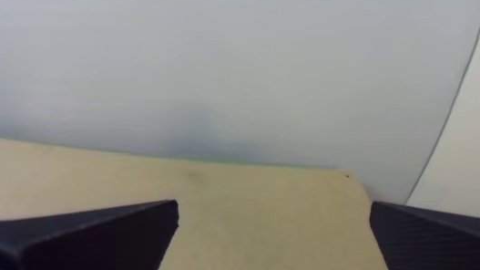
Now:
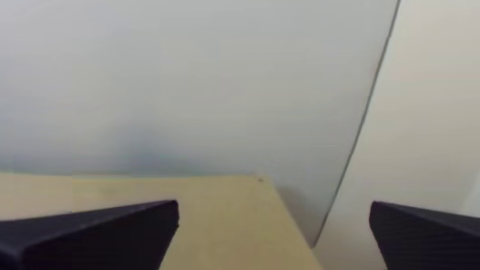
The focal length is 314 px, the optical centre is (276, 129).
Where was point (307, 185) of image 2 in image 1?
[387, 181]
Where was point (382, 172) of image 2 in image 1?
[457, 172]
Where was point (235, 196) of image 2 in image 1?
[325, 189]
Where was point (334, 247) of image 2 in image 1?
hidden
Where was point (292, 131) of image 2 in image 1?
[380, 126]
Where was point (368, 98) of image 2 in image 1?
[453, 96]
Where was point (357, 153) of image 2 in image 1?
[438, 151]
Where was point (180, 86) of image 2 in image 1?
[274, 73]
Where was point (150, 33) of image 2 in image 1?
[245, 17]
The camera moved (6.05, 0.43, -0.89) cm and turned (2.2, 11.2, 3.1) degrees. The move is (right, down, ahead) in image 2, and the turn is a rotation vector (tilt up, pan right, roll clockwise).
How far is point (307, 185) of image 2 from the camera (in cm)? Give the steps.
Match in image 1: (387, 181)
Lens distortion: too large to triangulate
Estimated depth ≈ 82.6 cm
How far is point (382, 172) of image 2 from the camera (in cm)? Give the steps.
Match in image 1: (457, 172)
Lens distortion: too large to triangulate
Estimated depth ≈ 93.8 cm
